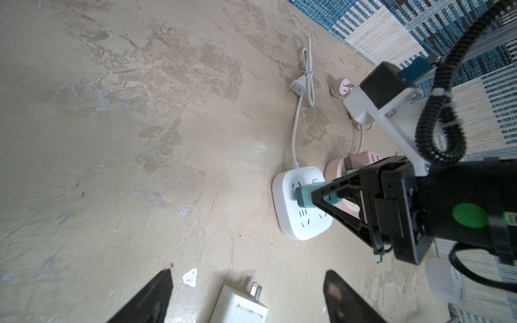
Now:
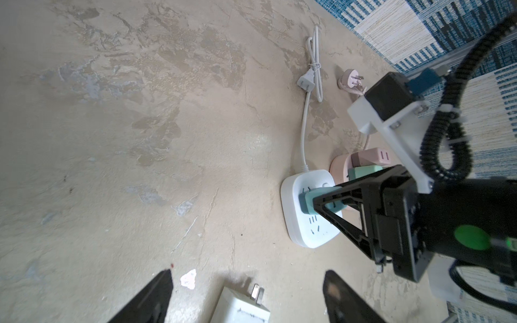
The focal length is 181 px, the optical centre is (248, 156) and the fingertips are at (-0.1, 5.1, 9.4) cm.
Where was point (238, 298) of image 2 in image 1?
[237, 294]
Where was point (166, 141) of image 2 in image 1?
[168, 149]
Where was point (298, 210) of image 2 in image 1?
[289, 205]
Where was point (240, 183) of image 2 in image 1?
[238, 186]
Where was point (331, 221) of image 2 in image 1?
[330, 213]
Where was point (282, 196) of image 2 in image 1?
[273, 194]
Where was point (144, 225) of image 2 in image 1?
[148, 226]
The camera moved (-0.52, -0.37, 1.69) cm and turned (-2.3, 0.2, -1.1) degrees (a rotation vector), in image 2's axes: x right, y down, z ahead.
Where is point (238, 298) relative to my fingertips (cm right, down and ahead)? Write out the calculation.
In image 1: (237, 294)
Lens distortion: small
With the camera's turn undone = (237, 294) rotated by (2.3, -0.2, 1.1) degrees = (234, 283)
Disparity in y = 283 − 298 = -15 px
Pixels from centre = 283 − 156 = 127 px
Depth = (focal length × move down − pixels from centre × move ahead) / disparity = (181 × (-0.37) − 127 × 1.69) / (-15) = (-66.97 − 214.63) / (-15) = -281.6 / (-15) = 18.8 cm
Right of the camera ≈ -1.0 cm
Down from the camera ≈ 13.9 cm
Offset = (right, down, depth) − fingertips = (-1.0, 13.9, 18.8) − (-0.1, 5.1, 9.4) = (-0.9, 8.8, 9.4) cm
Between the fingers? no
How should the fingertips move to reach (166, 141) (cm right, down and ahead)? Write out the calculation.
In image 1: (168, 149)
Lens distortion: small
With the camera's turn undone = (168, 149) rotated by (2.3, -0.2, 1.1) degrees = (167, 140)
Disparity in x = 167 − 166 = 1 px, too small to triangulate
Estimated depth ≈ 20.6 cm
Right of the camera ≈ -9.3 cm
Down from the camera ≈ -1.5 cm
Offset = (right, down, depth) − fingertips = (-9.3, -1.5, 20.6) − (-0.1, 5.1, 9.4) = (-9.2, -6.6, 11.2) cm
Between the fingers? no
